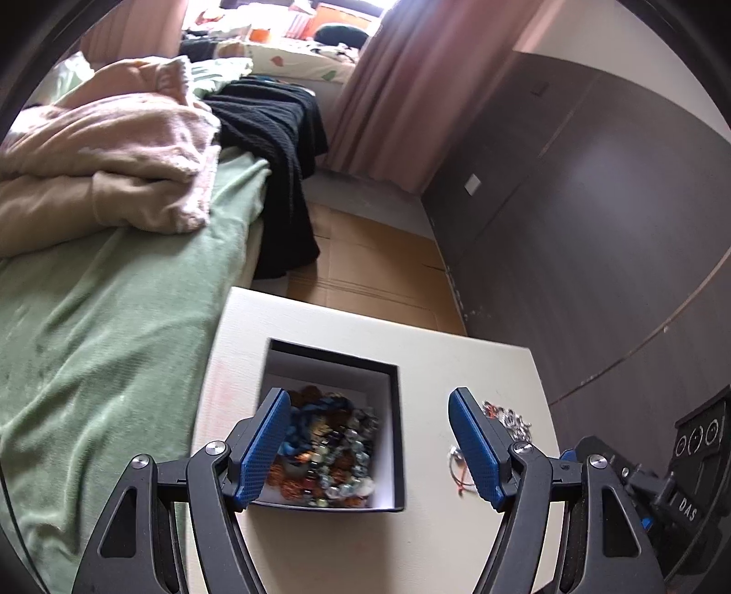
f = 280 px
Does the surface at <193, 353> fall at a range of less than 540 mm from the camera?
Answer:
Yes
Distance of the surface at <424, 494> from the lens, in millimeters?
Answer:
214
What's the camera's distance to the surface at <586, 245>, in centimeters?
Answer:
59
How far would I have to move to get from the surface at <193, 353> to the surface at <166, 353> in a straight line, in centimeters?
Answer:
3
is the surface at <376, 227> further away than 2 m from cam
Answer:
No
